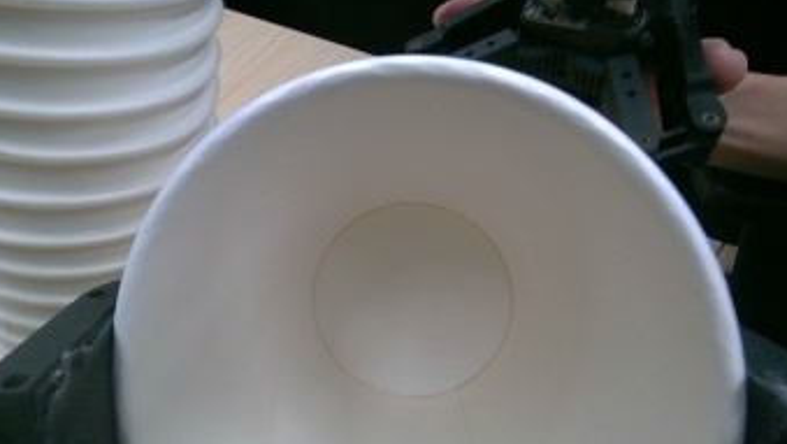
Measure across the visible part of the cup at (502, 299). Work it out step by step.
Real size ~ 8.2 cm
Endpoints: (119, 299), (727, 299)
Size in the image = 727 - 119 = 608 px
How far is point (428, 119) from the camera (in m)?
0.074
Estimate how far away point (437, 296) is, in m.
0.106
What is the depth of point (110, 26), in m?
0.106
